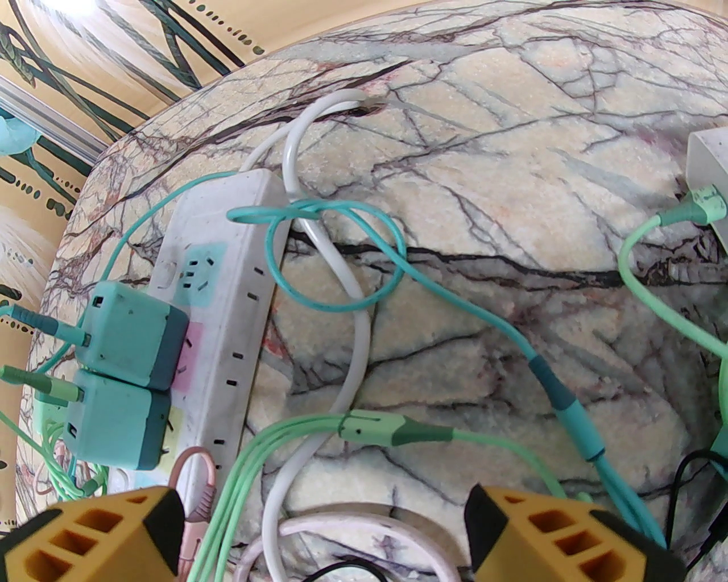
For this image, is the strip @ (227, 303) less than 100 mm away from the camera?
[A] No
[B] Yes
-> A
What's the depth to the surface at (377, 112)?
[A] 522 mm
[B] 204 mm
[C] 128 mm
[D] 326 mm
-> B
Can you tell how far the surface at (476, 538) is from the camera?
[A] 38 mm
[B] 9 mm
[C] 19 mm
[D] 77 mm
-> D
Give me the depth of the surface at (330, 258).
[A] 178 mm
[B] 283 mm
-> A
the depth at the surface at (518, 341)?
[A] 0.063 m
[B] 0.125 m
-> B
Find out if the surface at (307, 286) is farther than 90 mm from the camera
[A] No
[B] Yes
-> B
